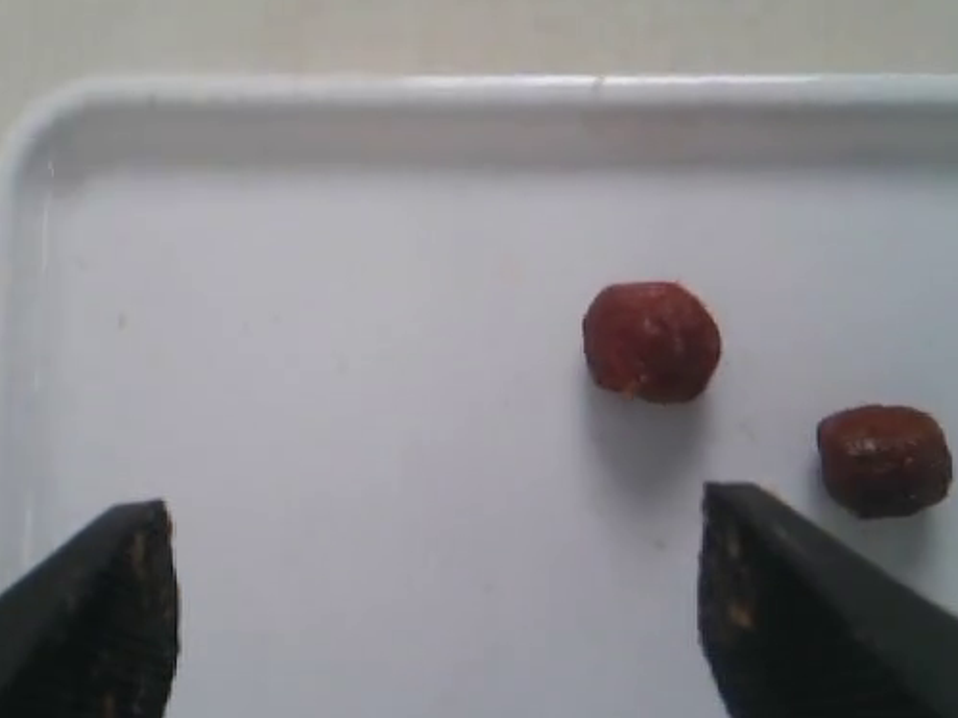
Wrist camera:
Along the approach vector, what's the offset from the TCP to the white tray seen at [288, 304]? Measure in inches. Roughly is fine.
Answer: Roughly 4 in ahead of the tips.
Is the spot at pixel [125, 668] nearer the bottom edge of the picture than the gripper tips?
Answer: Yes.
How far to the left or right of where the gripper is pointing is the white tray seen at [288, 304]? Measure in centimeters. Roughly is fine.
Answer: About 3 cm left, I think.
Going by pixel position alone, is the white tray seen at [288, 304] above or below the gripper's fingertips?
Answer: In the image, the white tray seen at [288, 304] is above the gripper's fingertips.
